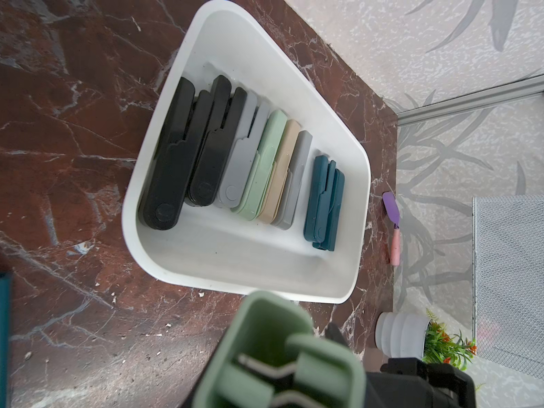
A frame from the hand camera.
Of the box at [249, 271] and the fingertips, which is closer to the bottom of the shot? The fingertips are closer to the bottom edge than the box at [249, 271].
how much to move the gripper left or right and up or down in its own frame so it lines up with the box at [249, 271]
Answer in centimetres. Move the gripper 4.4 cm left and 13.3 cm down.
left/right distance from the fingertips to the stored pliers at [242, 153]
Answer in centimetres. Around 4.6 cm left.
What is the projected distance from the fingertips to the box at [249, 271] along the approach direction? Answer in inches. 7.3 in more.
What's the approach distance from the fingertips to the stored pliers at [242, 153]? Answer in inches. 8.3 in in the pointing direction.
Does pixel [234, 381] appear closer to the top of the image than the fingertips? No.
